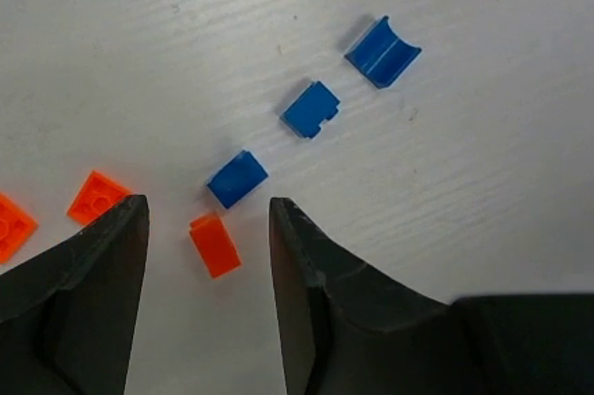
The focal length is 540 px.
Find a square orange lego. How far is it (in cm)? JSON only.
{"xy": [0, 228], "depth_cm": 16.4}
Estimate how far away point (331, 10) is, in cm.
17.1
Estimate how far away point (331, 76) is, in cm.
17.1
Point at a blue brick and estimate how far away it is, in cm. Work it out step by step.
Position in the image: (317, 104)
Opposite edges: (293, 129), (331, 92)
Size in pixels = sqrt((331 - 293)^2 + (129 - 92)^2) = 53 px
Real size: about 1.6 cm
Distance from the camera = focal length * real size / size in pixels = 540 * 1.6 / 53 = 16.3 cm
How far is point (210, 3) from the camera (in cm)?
16.8
